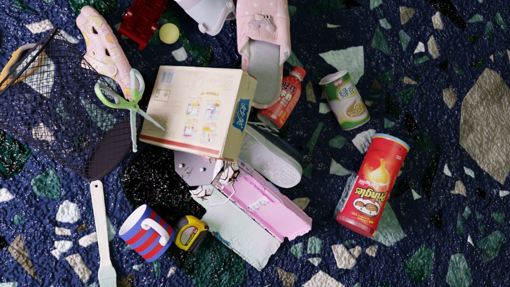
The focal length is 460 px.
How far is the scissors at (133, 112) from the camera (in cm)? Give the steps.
Edges: (94, 85), (137, 150)
Actual span parallel to the image plane ~ 12.9 cm
Apparent span = sqrt((137 - 94)**2 + (150 - 85)**2) = 78 px
Depth = focal length * actual span / apparent span = 460 * 12.9 / 78 = 76.1 cm
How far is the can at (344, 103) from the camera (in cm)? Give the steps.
Edges: (331, 73), (358, 127)
Actual span parallel to the image plane ~ 13.2 cm
Apparent span = sqrt((358 - 331)**2 + (127 - 73)**2) = 60 px
Depth = focal length * actual span / apparent span = 460 * 13.2 / 60 = 101.2 cm
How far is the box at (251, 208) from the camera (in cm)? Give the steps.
Edges: (223, 163), (306, 233)
Actual span parallel to the image plane ~ 22.1 cm
Apparent span = sqrt((306 - 223)**2 + (233 - 163)**2) = 109 px
Depth = focal length * actual span / apparent span = 460 * 22.1 / 109 = 93.3 cm
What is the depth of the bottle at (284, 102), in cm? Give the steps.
Edges: (305, 71), (265, 125)
Actual span parallel to the image plane ~ 14.2 cm
Apparent span = sqrt((305 - 265)**2 + (125 - 71)**2) = 67 px
Depth = focal length * actual span / apparent span = 460 * 14.2 / 67 = 97.5 cm
